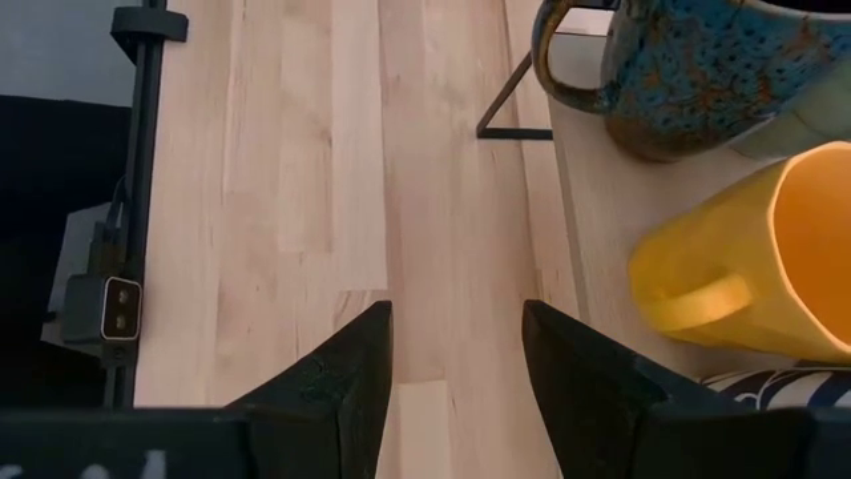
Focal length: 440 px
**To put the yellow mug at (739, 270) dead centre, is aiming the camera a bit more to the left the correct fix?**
no

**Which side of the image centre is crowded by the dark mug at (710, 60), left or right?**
right

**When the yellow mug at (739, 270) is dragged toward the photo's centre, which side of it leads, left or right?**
left

